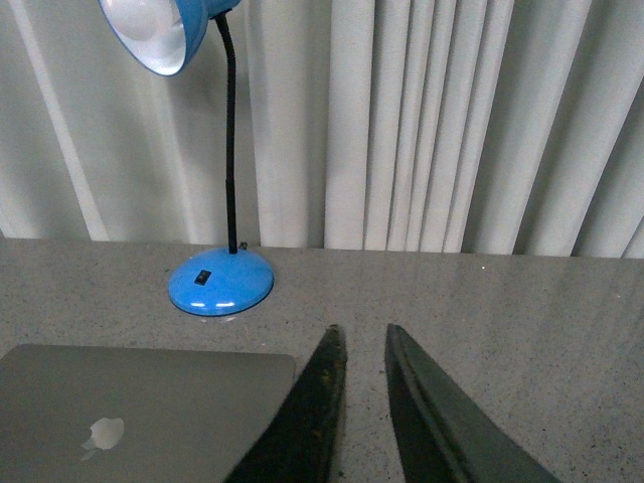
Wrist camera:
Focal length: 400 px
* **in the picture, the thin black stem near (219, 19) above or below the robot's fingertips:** above
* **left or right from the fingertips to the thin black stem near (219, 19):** left
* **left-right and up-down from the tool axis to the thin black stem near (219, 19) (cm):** left by 11.7 / up by 6.7
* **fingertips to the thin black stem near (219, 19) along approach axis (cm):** 40.1
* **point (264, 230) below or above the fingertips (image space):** above
